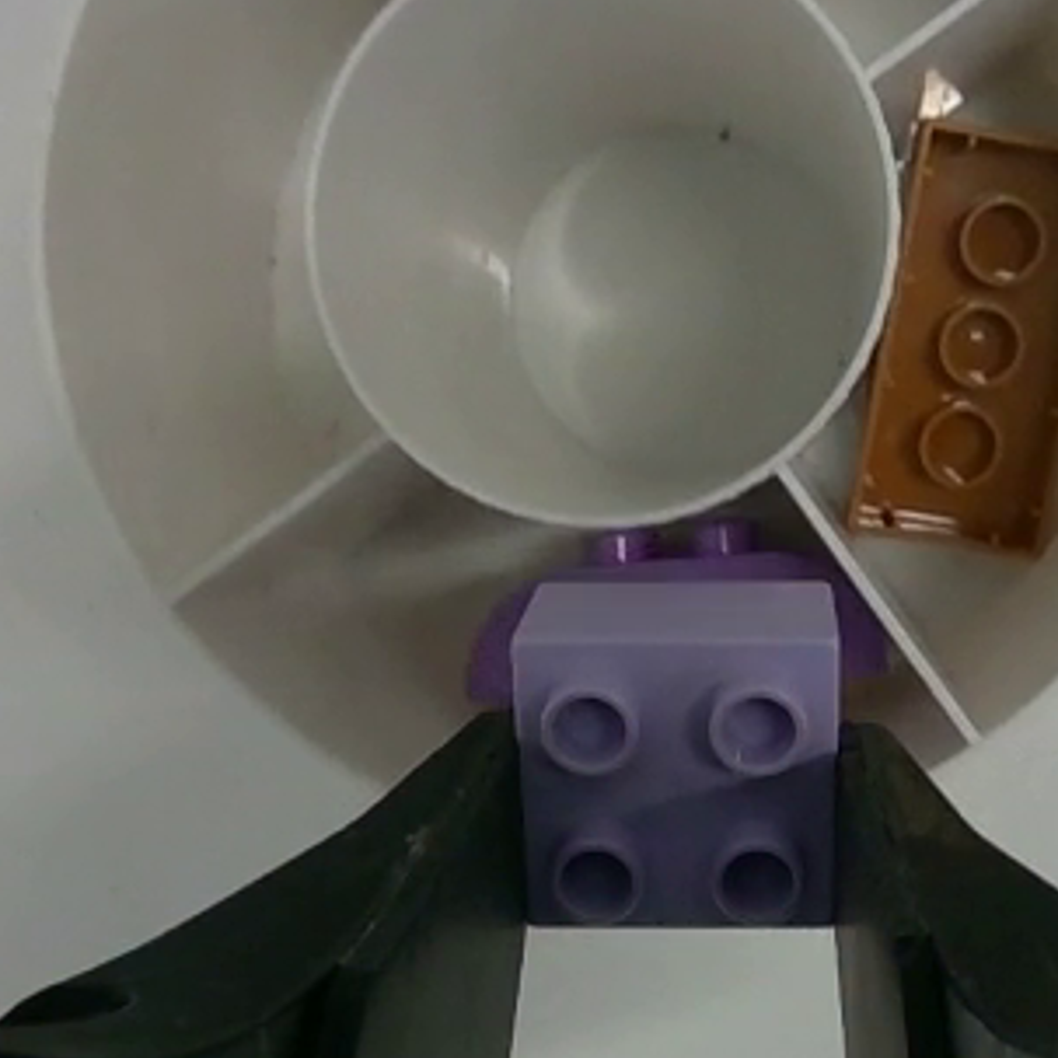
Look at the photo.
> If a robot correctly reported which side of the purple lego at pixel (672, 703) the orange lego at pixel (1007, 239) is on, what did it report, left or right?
right
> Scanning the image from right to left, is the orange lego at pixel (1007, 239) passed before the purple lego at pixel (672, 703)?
yes
